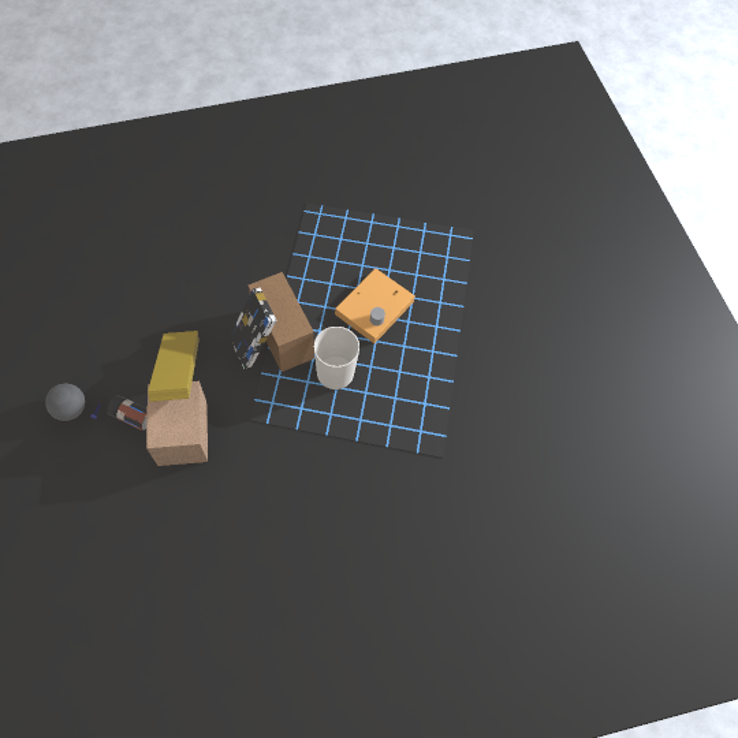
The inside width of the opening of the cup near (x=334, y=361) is 2.5 inches.
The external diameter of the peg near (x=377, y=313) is 0.9 inches.
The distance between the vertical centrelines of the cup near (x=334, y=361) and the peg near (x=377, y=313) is 4.3 inches.
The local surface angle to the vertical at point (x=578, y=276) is 90 deg.
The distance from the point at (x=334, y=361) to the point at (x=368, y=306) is 4.2 inches.
